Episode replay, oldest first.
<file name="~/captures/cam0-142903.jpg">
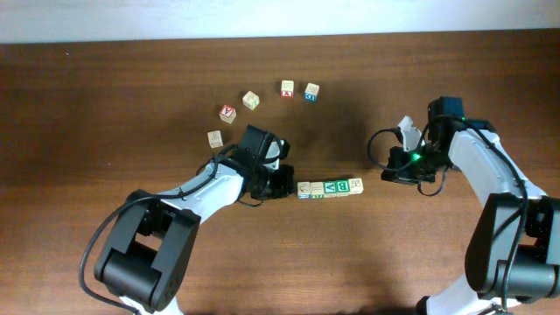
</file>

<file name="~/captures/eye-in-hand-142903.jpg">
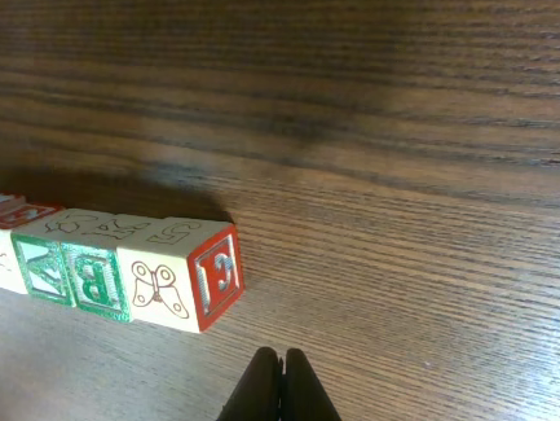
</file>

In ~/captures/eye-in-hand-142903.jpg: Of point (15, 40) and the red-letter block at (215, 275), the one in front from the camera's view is the red-letter block at (215, 275).
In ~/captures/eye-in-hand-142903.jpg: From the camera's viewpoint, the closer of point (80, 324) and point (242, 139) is point (242, 139).
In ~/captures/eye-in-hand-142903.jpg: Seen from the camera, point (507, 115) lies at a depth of 10.7 centimetres.
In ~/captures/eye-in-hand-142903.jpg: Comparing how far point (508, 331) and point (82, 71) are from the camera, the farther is point (82, 71).
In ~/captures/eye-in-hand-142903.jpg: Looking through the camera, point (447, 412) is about 14.3 centimetres away.
